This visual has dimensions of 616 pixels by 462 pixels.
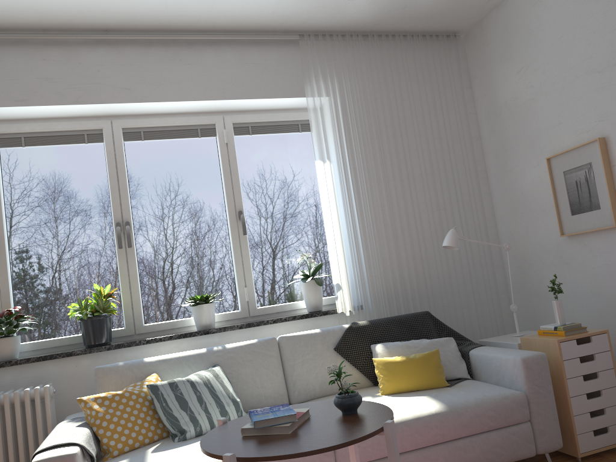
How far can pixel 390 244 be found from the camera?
3.78m

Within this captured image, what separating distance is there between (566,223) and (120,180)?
292 centimetres

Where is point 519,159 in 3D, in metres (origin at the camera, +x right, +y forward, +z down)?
(1.50, 3.79, -0.58)

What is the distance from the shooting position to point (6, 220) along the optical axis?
11.1ft

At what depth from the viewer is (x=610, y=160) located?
3073 millimetres

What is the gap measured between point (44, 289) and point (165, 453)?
1.59 metres

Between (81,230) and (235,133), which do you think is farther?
(235,133)

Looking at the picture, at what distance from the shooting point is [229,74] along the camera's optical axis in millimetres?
3661

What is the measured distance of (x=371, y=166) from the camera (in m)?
3.81

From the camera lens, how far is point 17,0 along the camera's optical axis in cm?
296

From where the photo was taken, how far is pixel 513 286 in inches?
158

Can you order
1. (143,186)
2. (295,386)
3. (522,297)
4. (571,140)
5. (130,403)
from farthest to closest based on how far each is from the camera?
(522,297), (143,186), (571,140), (295,386), (130,403)

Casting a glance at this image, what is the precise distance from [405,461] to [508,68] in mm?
2794

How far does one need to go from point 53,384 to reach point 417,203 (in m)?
2.64

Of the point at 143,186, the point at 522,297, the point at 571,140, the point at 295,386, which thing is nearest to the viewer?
the point at 295,386

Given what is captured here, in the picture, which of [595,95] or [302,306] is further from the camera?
[302,306]

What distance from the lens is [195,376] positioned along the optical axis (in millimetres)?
2795

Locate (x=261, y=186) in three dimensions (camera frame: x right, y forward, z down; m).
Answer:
(-0.34, 3.89, -0.40)

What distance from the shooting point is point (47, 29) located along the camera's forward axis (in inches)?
130

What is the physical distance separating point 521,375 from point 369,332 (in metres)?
0.93

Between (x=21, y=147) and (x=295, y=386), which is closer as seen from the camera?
(x=295, y=386)

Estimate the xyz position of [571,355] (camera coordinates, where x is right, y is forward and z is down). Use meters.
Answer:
(1.41, 2.84, 0.62)

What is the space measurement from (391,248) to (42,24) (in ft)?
8.69
